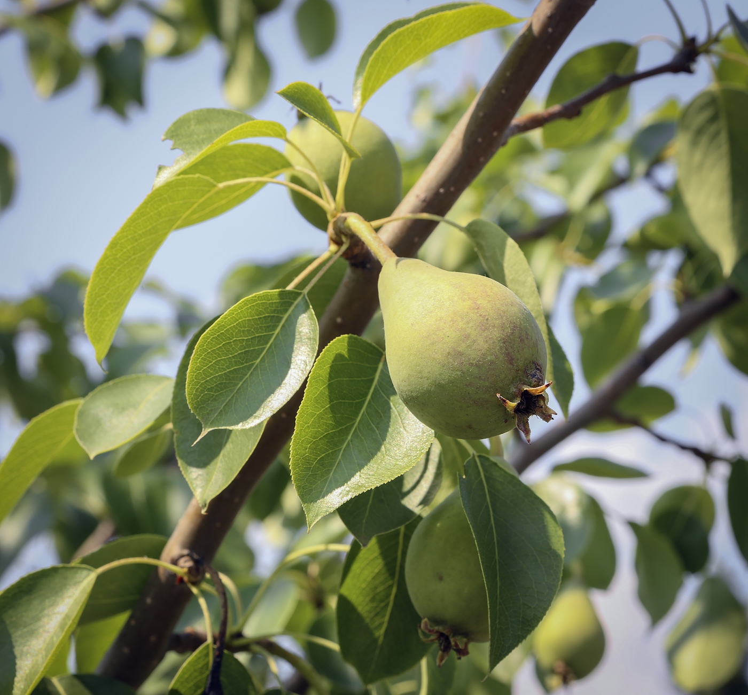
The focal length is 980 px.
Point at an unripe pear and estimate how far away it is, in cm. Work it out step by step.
Pixel: (461, 351)
Edge pixels: (385, 263), (529, 439)
Apparent size = sqrt((529 - 385)^2 + (439 - 263)^2) = 227 px
Physical size: about 5.1 cm
Distance = focal length * physical size / apparent size = 980 * 5.1 / 227 = 22.0 cm
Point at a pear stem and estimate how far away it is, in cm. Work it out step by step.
Pixel: (368, 237)
Edge pixels: (347, 215), (390, 258)
Apparent size = sqrt((390 - 347)^2 + (258 - 215)^2) = 61 px
Physical size: about 1.6 cm
Distance = focal length * physical size / apparent size = 980 * 1.6 / 61 = 25.7 cm
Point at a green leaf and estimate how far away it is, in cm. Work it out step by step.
Pixel: (512, 551)
Edge pixels: (488, 457), (525, 637)
Apparent size = sqrt((525 - 488)^2 + (637 - 457)^2) = 184 px
Physical size: about 4.8 cm
Distance = focal length * physical size / apparent size = 980 * 4.8 / 184 = 25.6 cm
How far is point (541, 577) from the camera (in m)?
0.254
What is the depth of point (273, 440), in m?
0.299
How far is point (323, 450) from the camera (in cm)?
24.4
